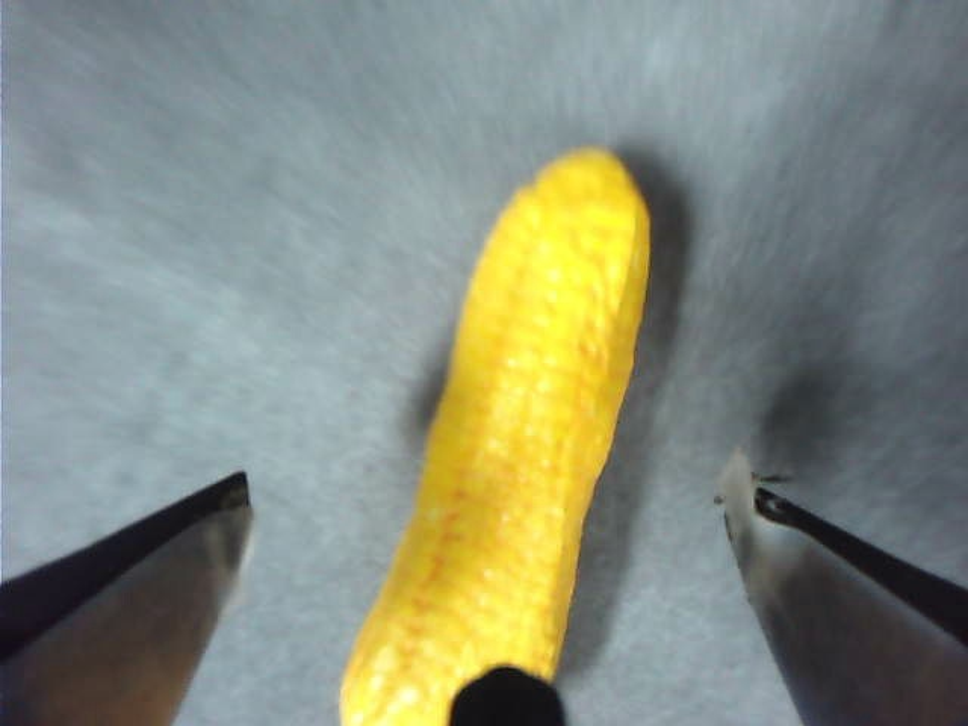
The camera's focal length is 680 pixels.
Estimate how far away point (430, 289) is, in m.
0.166
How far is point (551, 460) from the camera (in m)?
0.122
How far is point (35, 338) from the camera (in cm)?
19.7
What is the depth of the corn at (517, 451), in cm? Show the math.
Real size: about 3.3 cm
Edge pixels: (433, 424), (596, 477)
Size in the image = sqrt((596 - 433)^2 + (477 - 424)^2) = 171 px
Distance = focal length * real size / size in the image = 680 * 3.3 / 171 = 13.1 cm
